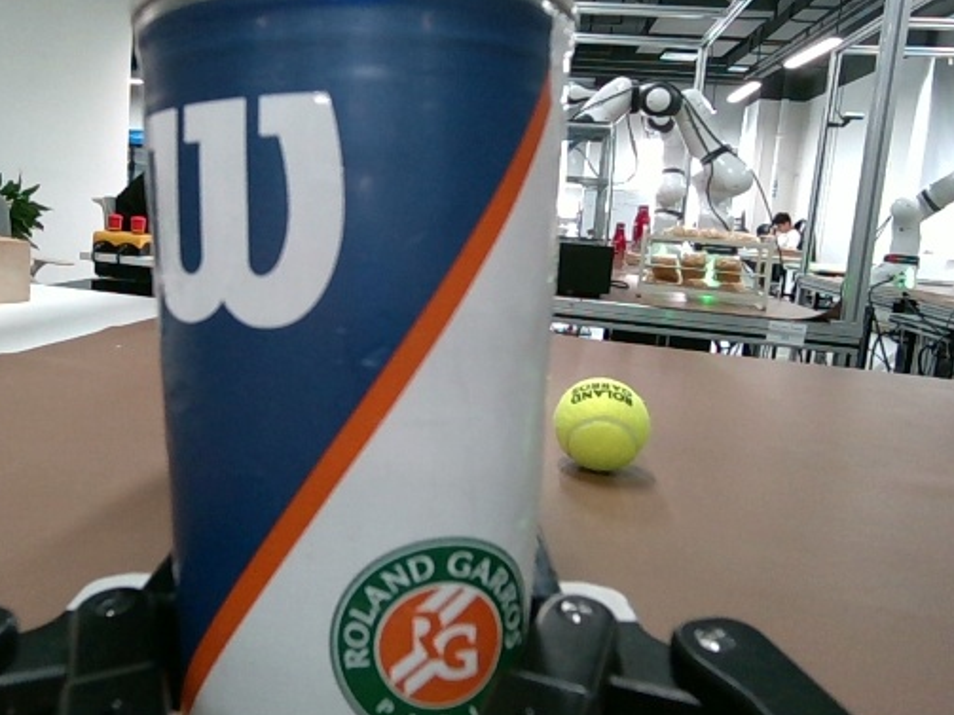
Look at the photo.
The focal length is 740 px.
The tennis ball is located 0.373 m from the end effector's fingertips.
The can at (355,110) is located 0.113 m from the end effector's fingertips.
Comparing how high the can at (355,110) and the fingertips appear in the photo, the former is higher.
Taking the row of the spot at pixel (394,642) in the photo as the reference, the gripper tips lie above it.
